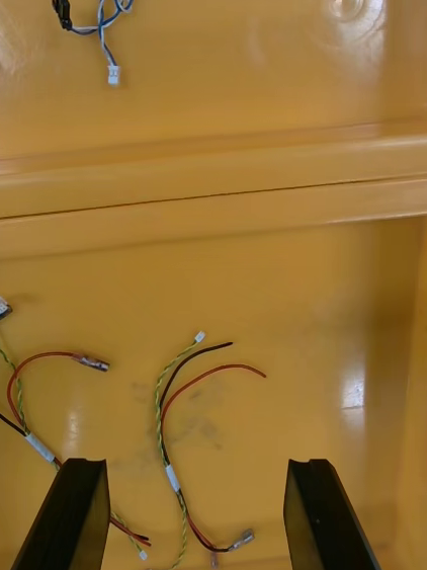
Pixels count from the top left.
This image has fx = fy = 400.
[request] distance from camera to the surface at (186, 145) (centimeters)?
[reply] ~19.5 centimeters
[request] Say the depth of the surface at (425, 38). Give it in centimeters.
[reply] ~19.4 centimeters
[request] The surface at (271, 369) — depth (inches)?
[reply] ~9.8 inches
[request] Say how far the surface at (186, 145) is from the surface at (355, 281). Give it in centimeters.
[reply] ~12.3 centimeters
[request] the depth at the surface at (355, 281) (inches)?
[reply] ~9.2 inches
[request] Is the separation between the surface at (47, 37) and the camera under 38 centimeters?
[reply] yes
